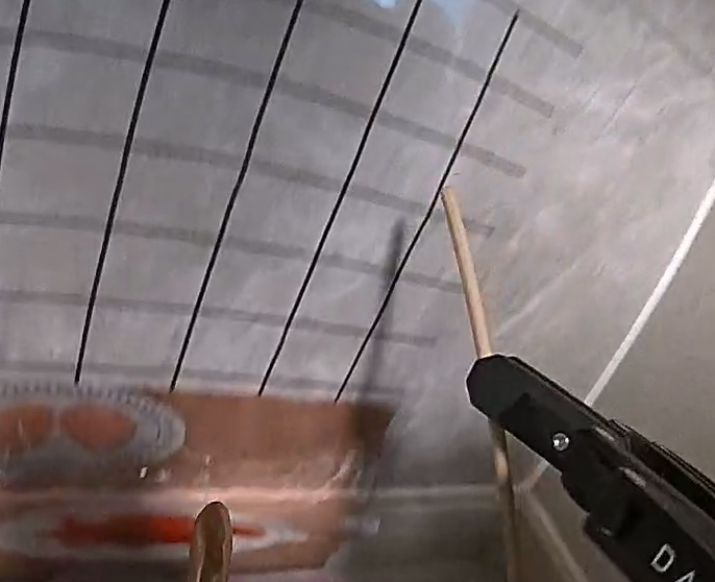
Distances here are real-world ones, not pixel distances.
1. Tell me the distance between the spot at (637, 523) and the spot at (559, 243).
Approx. 19 cm.
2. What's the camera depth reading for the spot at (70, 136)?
Approx. 19 cm.
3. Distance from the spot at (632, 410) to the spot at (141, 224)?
Approx. 30 cm.
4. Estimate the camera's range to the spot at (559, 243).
Approx. 31 cm.
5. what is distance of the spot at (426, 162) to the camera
Approx. 25 cm.
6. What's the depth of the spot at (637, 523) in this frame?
Approx. 13 cm.
